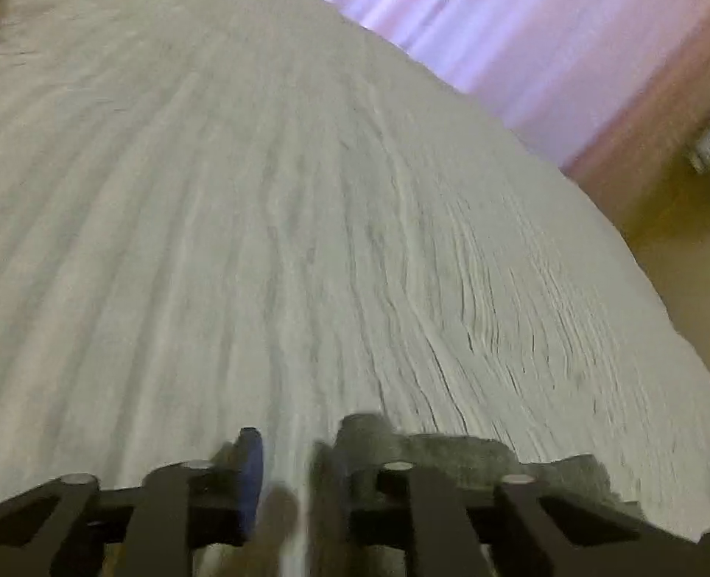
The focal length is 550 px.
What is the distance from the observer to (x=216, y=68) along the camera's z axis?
0.443 metres

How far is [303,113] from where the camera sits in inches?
19.64

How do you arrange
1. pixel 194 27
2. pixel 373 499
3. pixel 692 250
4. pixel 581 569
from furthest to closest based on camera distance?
pixel 692 250 → pixel 194 27 → pixel 373 499 → pixel 581 569

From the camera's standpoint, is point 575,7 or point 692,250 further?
point 692,250

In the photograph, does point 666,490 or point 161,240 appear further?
point 666,490

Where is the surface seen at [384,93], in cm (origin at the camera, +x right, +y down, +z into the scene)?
(4.7, -28.5, 76.8)

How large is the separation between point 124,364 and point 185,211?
101 mm

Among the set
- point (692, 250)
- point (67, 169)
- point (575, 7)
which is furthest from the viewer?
point (692, 250)

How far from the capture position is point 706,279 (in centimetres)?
203.8

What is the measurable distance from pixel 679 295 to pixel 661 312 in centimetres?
122.1

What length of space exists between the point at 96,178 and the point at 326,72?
503 mm

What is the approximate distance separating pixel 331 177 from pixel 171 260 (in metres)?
0.251

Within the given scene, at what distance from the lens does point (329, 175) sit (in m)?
0.440

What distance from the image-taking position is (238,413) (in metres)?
0.179

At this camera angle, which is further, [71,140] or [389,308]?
[389,308]

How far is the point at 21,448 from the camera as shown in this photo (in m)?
0.121

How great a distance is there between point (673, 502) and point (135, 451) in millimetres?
559

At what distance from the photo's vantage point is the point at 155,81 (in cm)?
36.2

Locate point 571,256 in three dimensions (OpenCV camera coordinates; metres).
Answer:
(0.359, -0.054, 0.853)

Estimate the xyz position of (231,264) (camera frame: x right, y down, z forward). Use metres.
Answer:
(-0.054, -0.011, 0.237)

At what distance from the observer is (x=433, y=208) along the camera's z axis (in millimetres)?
541

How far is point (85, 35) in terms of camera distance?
13.66 inches

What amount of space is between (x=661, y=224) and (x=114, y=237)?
256.1 cm
